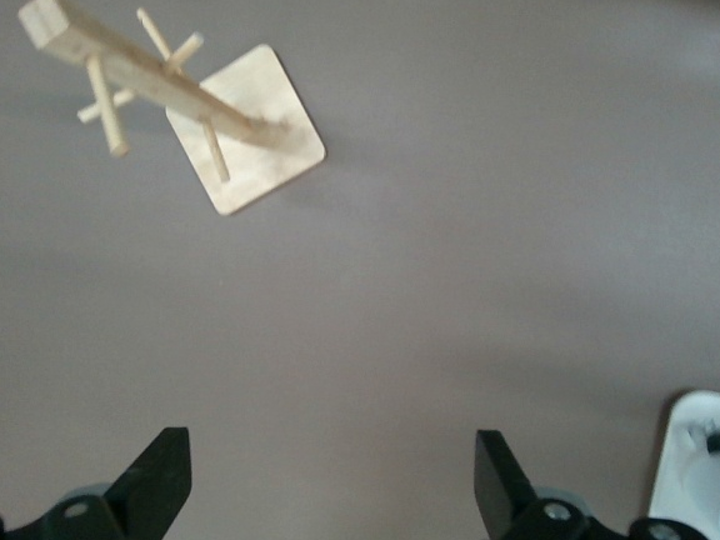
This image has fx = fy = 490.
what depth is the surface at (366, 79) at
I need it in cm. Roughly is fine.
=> 60 cm.
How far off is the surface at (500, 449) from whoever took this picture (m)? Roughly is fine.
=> 0.13 m.
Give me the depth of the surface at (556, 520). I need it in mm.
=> 101 mm.
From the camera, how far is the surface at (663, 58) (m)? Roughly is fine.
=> 0.55 m.
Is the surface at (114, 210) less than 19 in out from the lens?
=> No.
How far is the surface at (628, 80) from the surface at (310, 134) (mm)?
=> 381 mm.
